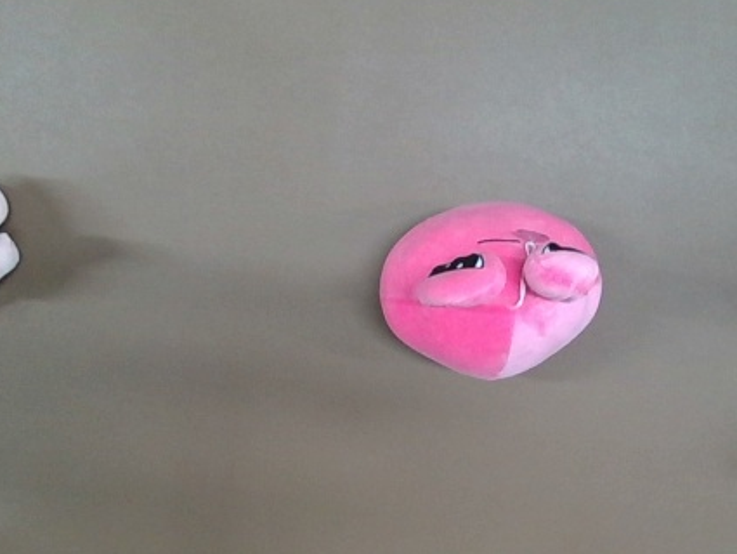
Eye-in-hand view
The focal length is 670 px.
**Question:** Is the pink toy at [491, 285]'s width under 40 cm?
[a] Yes [b] No
**Answer:** [a]

**Question:** What's the camera depth reading for the pink toy at [491, 285]?
[a] 47.0 cm [b] 22.9 cm [c] 96.6 cm [d] 11.1 cm
**Answer:** [a]

